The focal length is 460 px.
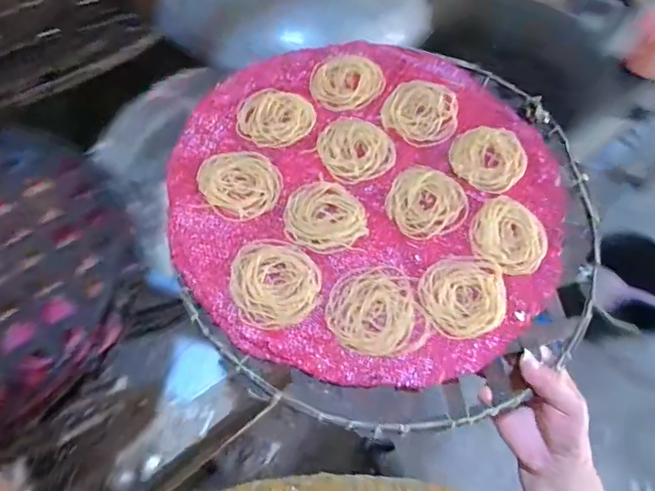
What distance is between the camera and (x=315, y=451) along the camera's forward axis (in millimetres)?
1297

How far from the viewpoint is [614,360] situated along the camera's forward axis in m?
1.557

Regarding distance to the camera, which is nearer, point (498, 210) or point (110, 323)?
point (498, 210)

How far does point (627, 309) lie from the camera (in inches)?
56.78

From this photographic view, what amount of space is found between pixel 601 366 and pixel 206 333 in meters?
1.669

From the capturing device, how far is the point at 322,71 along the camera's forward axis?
481mm

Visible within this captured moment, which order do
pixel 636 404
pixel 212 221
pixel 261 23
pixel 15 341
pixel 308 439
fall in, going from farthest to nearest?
pixel 636 404
pixel 308 439
pixel 261 23
pixel 15 341
pixel 212 221

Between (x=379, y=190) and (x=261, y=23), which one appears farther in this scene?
(x=261, y=23)

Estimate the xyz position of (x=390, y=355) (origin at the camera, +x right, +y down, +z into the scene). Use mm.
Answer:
(48, 84, 355)

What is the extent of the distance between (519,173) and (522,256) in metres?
0.083

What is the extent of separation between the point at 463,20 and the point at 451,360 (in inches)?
36.68

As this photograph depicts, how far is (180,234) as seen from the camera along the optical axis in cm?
38.6

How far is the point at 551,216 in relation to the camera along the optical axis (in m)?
0.427

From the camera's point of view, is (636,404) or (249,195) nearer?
(249,195)

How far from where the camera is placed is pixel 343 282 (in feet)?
1.239

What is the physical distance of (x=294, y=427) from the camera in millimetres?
1323

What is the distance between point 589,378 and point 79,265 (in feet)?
5.682

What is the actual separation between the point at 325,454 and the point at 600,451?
1.031 meters

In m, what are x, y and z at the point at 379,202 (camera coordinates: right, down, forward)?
(0.047, -0.039, 0.417)

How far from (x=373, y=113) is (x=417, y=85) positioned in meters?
0.057

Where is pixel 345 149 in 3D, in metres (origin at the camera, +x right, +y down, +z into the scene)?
(0.017, -0.091, 0.440)

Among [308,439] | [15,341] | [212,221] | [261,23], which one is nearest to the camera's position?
[212,221]

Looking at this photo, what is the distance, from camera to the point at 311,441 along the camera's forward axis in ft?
4.275
